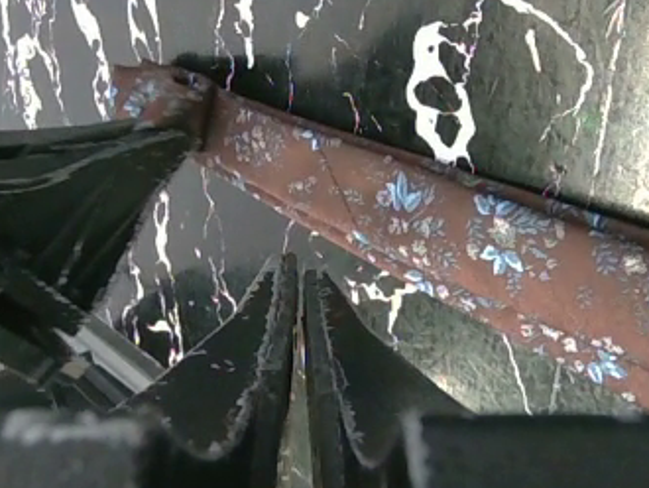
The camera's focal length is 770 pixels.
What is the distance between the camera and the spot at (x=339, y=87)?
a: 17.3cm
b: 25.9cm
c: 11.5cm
b: 25.9cm
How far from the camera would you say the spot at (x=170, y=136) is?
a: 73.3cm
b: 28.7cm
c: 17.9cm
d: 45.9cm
b: 28.7cm
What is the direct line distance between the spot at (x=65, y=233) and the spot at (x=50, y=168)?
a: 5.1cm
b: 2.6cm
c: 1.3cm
b: 2.6cm
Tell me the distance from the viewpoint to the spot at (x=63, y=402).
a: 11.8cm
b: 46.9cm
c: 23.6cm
b: 46.9cm
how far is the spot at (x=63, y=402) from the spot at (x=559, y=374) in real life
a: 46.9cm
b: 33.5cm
b: 33.5cm
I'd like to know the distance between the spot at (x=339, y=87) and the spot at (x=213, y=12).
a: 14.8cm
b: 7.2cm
b: 7.2cm
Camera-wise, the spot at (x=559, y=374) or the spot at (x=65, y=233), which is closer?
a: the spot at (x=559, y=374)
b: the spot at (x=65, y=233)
a: the spot at (x=559, y=374)
